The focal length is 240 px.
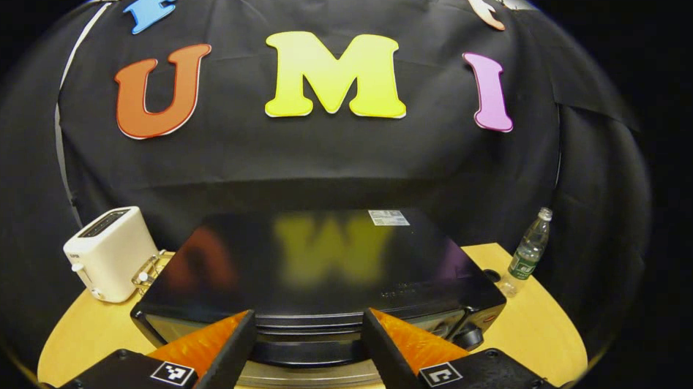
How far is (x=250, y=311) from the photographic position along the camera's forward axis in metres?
0.12

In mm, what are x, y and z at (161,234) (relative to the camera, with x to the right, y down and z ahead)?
(-476, 103, 458)

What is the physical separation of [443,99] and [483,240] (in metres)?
0.48

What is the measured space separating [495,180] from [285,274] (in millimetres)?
659

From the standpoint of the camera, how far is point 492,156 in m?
0.57

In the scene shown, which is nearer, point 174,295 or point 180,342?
point 180,342

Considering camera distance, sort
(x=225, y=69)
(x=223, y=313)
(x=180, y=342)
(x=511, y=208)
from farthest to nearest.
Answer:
(x=511, y=208) > (x=225, y=69) > (x=223, y=313) > (x=180, y=342)

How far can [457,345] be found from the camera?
147 millimetres

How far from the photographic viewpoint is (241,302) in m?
0.13

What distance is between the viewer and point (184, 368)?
0.05 meters

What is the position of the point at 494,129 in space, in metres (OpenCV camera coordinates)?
(0.418, -0.217, 0.539)

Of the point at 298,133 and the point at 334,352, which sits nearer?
the point at 334,352

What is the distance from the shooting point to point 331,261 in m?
0.19

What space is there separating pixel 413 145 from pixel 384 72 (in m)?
0.21

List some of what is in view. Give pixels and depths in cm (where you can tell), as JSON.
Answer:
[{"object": "oven", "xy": [317, 275], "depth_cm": 16.9}, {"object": "toaster", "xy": [107, 252]}, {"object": "bottle", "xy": [529, 250]}]

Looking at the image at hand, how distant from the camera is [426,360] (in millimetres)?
75

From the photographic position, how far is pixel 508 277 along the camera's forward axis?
35.4 centimetres

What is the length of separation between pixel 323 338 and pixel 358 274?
0.213 ft
